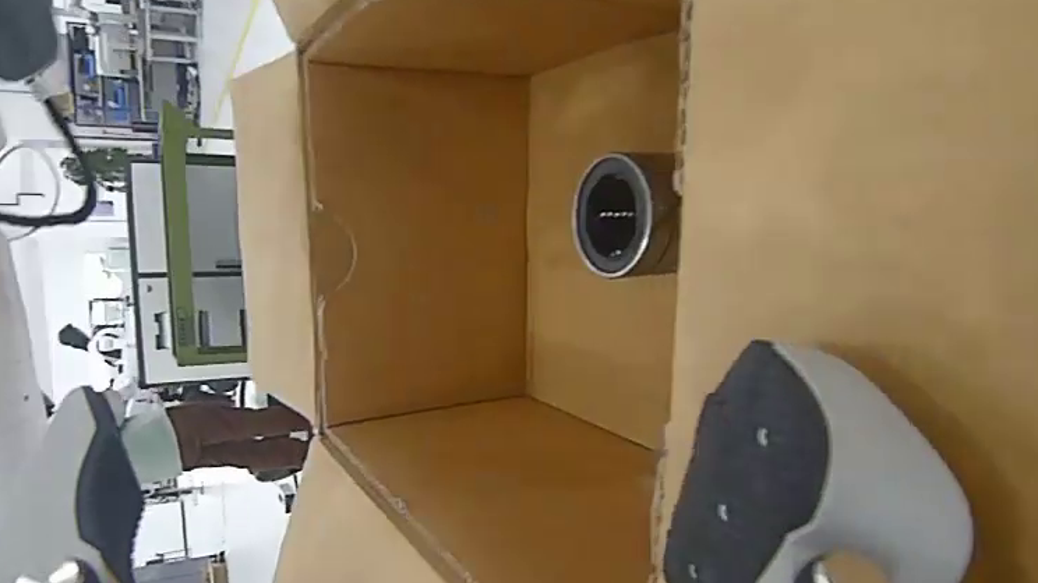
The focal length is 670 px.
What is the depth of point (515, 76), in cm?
43.0
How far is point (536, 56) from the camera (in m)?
0.376
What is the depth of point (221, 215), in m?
2.034
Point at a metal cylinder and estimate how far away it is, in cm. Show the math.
Location: (627, 205)
Endpoints: (625, 154), (625, 276)
Size in the image = 276 − 154 = 122 px
Physical size ≈ 4.9 cm
Depth = focal length × physical size / size in the image = 670 × 4.9 / 122 = 26.9 cm
